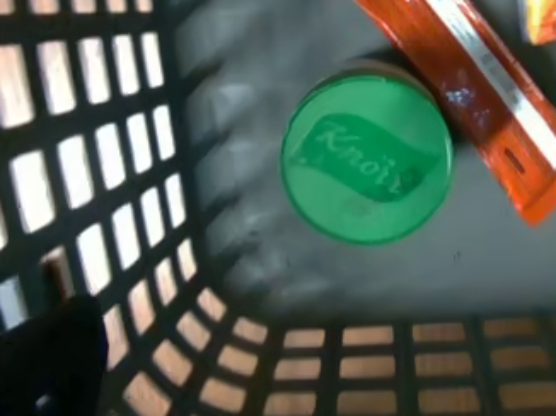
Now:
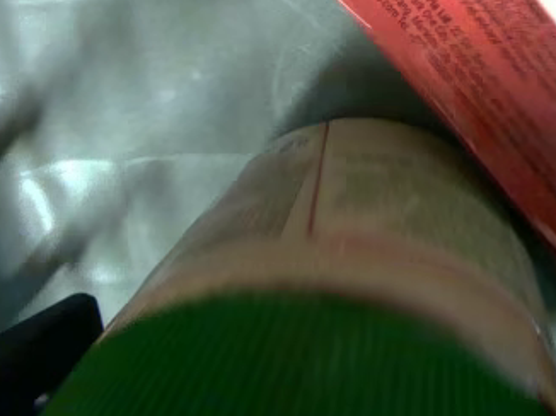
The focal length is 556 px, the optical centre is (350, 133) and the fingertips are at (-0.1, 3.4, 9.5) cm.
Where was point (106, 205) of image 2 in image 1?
[246, 108]
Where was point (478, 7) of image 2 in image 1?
[412, 13]
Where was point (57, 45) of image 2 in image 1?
[234, 33]
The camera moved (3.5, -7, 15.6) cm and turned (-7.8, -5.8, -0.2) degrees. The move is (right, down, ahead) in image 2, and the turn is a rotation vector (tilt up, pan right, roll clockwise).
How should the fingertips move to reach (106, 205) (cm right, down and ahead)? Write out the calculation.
Same point in image 1: (246, 108)
Lens distortion: small
With the camera's turn undone = (246, 108) rotated by (7.8, 5.8, 0.2) degrees = (303, 32)
Disparity in x = 303 - 106 = 197 px
Pixels from centre = 303 - 350 = -47 px
Depth = (focal length * move right - pixels from centre * move ahead) / disparity = (556 * 3.5 - (-47) * 15.6) / 197 = (1946 - (-733.2)) / 197 = 2679.2 / 197 = 13.6 cm
Right of the camera = (x - centre x) * depth / focal length = (106 - 350) * 13.6 / 556 = -6.0 cm
Down from the camera = (y - centre y) * depth / focal length = (205 - 133) * 13.6 / 556 = 1.8 cm
Offset = (right, down, depth) - fingertips = (-6.0, 1.8, 13.6) - (-0.1, 3.4, 9.5) = (-5.9, -1.6, 4.1) cm
Between the fingers? no
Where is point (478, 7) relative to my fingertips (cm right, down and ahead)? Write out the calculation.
Same point in image 1: (412, 13)
Lens distortion: small
With the camera's turn undone = (412, 13) rotated by (7.8, 5.8, 0.2) degrees = (474, -72)
Disparity in y = -72 - 7 = -79 px
Pixels from centre = -72 - 133 = -205 px
Depth = (focal length * move down - pixels from centre * move ahead) / disparity = (556 * (-7) - (-205) * 15.6) / (-79) = (-3892 - (-3198)) / (-79) = -694 / (-79) = 8.8 cm
Right of the camera = (x - centre x) * depth / focal length = (478 - 350) * 8.8 / 556 = 2.0 cm
Down from the camera = (y - centre y) * depth / focal length = (7 - 133) * 8.8 / 556 = -2.0 cm
Offset = (right, down, depth) - fingertips = (2.0, -2.0, 8.8) - (-0.1, 3.4, 9.5) = (2.1, -5.4, -0.7) cm
Between the fingers? no
